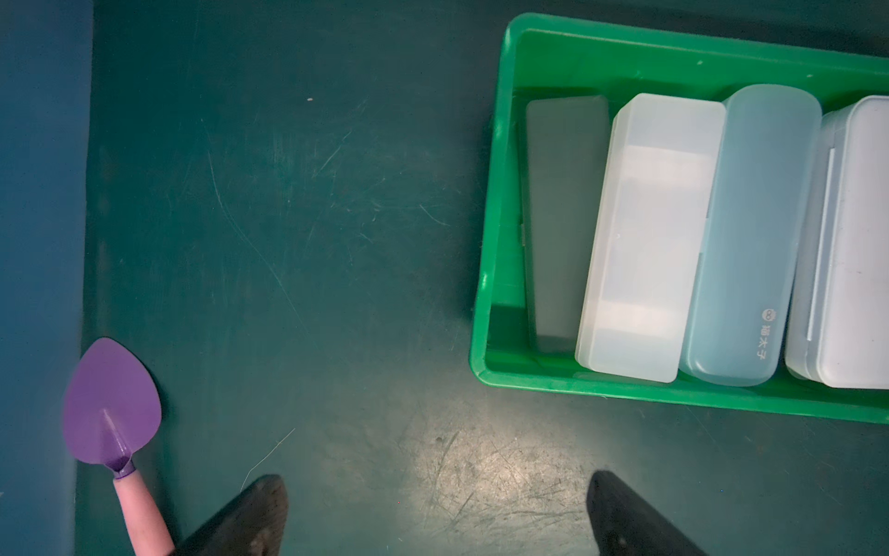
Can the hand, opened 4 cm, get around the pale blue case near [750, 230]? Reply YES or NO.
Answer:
NO
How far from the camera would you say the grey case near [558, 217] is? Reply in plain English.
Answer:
Maybe 26.1 cm.
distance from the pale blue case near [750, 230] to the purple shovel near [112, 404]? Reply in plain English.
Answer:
My estimate is 55.3 cm.
